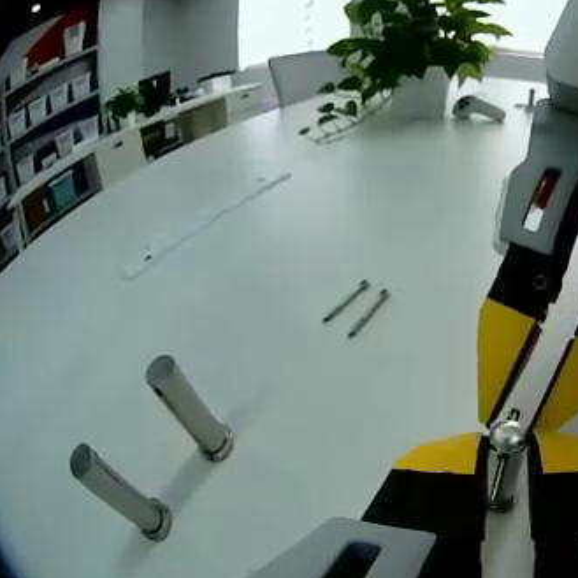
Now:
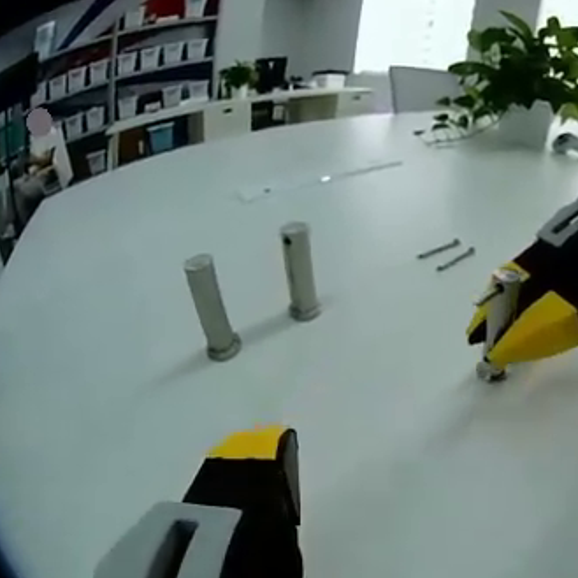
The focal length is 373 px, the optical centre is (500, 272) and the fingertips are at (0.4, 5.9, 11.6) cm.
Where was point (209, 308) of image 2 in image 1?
[117, 498]
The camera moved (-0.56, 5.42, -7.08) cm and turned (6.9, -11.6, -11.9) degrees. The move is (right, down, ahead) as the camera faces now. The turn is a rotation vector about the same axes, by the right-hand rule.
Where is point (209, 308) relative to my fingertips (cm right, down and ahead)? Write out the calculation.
Same point in image 1: (117, 498)
Lens distortion: too large to triangulate
Estimated depth ≈ 16.8 cm
Right of the camera ≈ -17.1 cm
Down from the camera ≈ 2.2 cm
From the fingertips = (right, down, depth) − fingertips = (-17.1, 2.2, 16.8) − (0.4, 5.9, 11.6) = (-17.5, -3.7, 5.2) cm
Between the fingers? no
